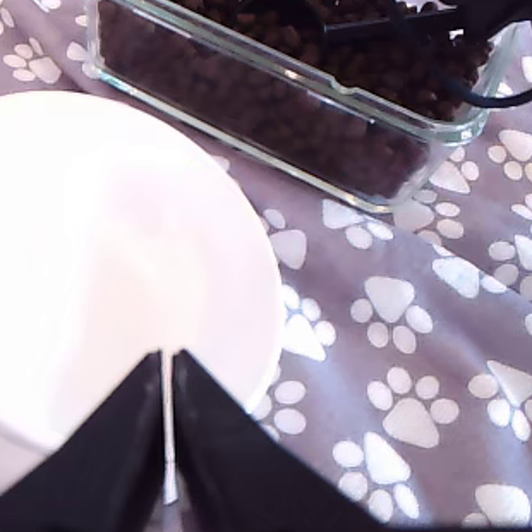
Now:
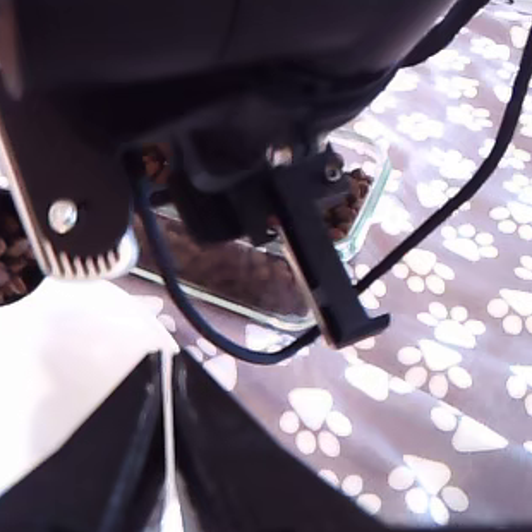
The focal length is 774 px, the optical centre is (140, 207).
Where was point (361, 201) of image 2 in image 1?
[480, 69]
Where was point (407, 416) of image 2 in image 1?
[497, 318]
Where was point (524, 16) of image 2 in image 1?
out of view
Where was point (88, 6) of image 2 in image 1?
moved
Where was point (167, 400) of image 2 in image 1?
on the gripper
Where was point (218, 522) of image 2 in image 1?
on the gripper
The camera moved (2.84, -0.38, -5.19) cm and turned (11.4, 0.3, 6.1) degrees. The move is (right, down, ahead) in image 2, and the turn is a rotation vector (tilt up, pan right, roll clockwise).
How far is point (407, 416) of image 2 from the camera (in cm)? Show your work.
In image 1: (497, 318)
Lens distortion: small
Without the rotation = (497, 318) rotated by (-11.4, -0.3, -6.1) degrees = (527, 440)
Parallax in x = 527 - 407 = 120 px
Pixels from centre = 527 - 140 = 387 px
Depth = (focal length * move right - pixels from centre * move ahead) / parallax = (774 * 2.84 - 387 * (-5.19)) / 120 = (2198.16 - (-2008.53)) / 120 = 4206.69 / 120 = 35.1 cm
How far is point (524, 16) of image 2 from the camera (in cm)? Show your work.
In image 1: out of view, so can't triangulate
Depth by eye: about 67.6 cm
